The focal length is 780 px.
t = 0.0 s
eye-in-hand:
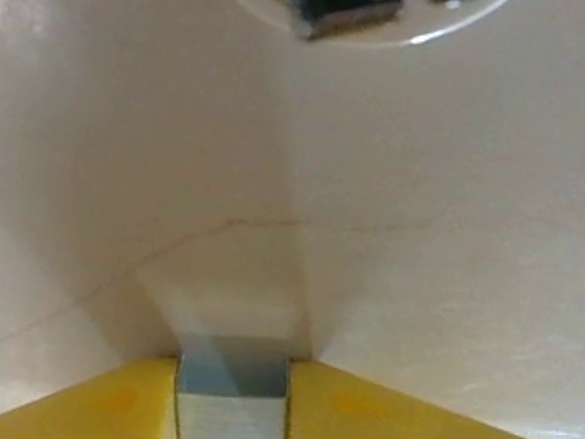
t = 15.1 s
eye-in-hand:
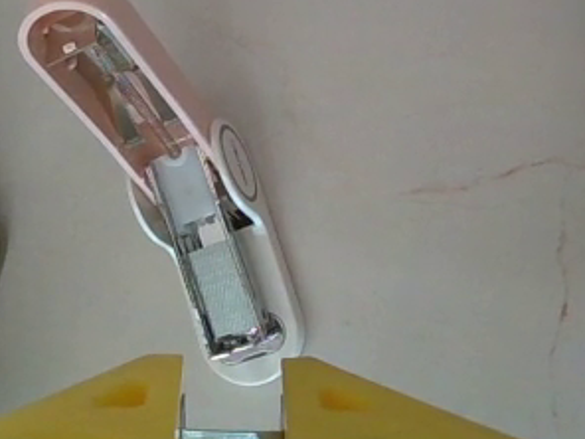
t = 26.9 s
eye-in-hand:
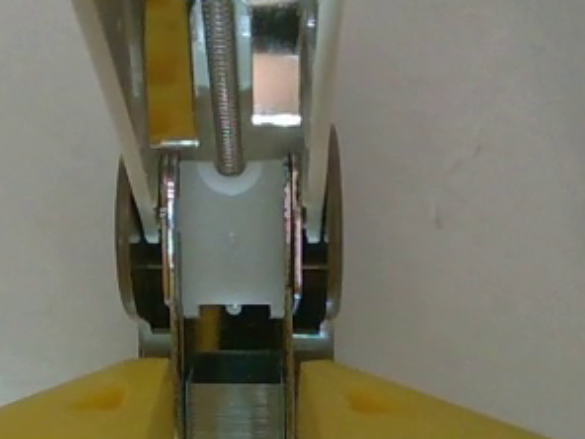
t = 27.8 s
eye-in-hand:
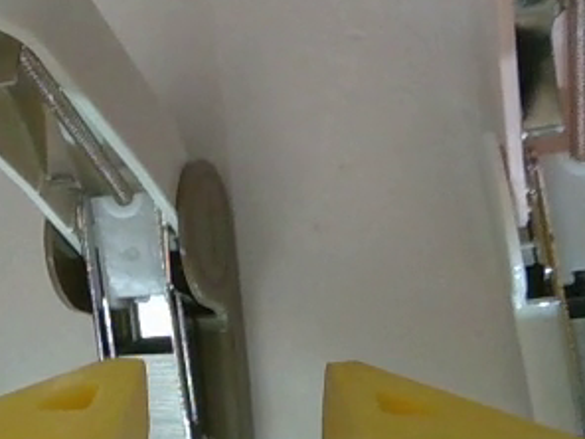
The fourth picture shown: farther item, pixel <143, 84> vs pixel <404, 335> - Pixel <404, 335>
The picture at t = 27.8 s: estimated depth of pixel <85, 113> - 4 in
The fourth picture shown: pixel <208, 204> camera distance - 6 in
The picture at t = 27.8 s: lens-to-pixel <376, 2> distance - 6 in
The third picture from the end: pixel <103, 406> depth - 3 in
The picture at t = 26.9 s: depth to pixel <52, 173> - 5 in
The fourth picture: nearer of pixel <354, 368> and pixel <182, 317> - Pixel <354, 368>
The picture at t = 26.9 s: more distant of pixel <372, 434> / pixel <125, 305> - Pixel <125, 305>
